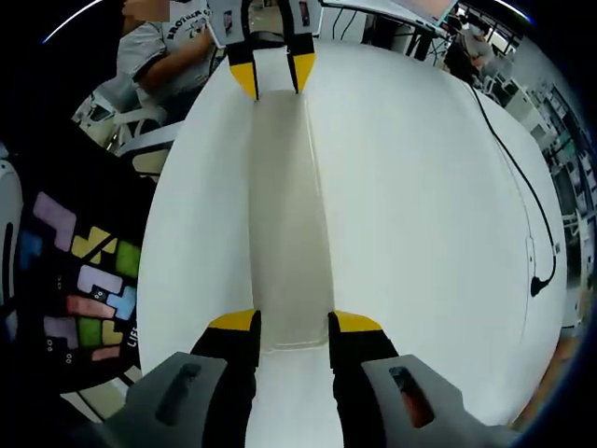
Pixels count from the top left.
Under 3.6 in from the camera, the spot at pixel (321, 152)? no
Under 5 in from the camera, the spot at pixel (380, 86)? no
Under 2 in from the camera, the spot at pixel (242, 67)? no
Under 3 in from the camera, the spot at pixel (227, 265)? no
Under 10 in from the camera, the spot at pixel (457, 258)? yes
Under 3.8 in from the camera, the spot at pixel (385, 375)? yes
